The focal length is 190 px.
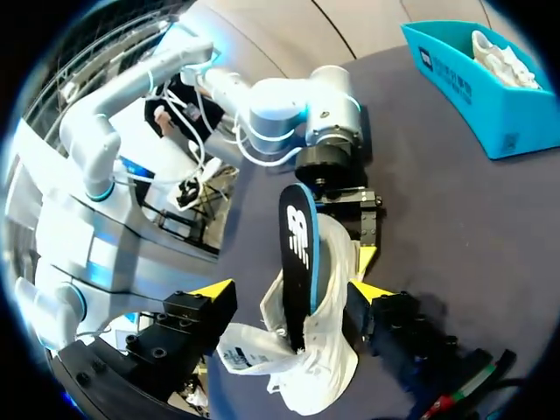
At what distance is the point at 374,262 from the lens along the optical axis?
0.236 m

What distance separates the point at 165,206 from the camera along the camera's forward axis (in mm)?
2323

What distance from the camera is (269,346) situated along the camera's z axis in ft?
0.522

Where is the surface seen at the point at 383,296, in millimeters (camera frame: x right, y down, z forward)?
(49, 43, 83)

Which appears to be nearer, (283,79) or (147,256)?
(283,79)

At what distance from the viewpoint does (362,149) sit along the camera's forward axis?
1.062ft

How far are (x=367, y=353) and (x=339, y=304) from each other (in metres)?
0.110

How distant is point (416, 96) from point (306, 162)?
1.123 ft

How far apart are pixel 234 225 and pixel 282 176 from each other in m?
0.185

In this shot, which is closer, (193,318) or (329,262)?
(193,318)

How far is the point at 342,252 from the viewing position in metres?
0.197

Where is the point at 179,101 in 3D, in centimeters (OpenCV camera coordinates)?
(-76.0, -77.4, 89.5)

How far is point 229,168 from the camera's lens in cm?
247.3

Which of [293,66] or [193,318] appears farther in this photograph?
[293,66]

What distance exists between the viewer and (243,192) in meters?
0.523

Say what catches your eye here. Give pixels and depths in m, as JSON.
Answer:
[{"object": "insole", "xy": [298, 245], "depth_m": 0.175}]

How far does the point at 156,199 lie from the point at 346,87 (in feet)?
9.455

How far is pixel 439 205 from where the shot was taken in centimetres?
20.1
